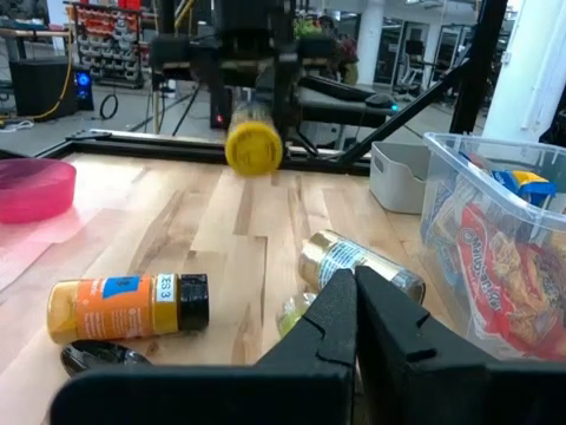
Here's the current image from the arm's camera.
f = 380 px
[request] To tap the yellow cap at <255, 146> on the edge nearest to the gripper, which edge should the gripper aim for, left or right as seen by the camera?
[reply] Right
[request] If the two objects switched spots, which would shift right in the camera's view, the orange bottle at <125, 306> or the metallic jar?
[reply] The orange bottle
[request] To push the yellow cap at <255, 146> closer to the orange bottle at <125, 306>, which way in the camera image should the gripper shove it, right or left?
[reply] Left
